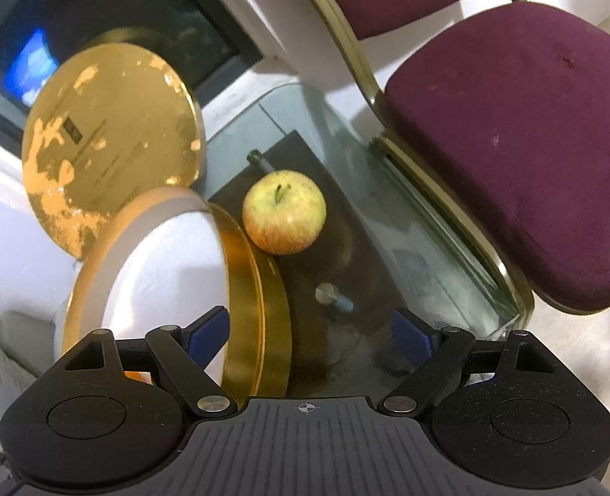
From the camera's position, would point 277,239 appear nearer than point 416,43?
Yes

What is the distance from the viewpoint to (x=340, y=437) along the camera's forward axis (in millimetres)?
49

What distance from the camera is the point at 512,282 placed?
0.806 feet

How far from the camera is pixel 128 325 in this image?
1.277 ft

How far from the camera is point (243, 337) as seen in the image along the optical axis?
225 mm

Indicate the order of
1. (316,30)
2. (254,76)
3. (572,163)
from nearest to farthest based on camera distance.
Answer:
(572,163), (316,30), (254,76)

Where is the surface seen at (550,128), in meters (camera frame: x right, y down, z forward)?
(0.241, -0.117, 0.224)

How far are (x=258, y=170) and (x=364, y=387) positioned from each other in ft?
1.009

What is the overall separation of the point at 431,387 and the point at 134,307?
1.412 ft

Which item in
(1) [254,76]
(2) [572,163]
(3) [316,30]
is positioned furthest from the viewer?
(1) [254,76]

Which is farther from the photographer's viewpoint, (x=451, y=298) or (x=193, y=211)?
(x=193, y=211)

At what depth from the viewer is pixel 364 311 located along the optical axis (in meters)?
0.280

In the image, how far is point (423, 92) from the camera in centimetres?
31.3

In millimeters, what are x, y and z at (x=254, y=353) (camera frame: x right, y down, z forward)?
(-39, 80, 231)

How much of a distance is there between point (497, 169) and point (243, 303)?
250 millimetres

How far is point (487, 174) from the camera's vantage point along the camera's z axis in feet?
0.815

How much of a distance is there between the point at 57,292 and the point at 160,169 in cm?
47.0

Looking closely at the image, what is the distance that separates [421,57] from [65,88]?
52.9cm

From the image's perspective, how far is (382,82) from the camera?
0.392 m

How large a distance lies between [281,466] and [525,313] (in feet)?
1.018

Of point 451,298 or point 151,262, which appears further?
point 151,262

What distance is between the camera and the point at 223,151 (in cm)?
48.1

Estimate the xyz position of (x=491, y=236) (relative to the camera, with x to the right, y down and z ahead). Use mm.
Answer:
(173, -10, 258)
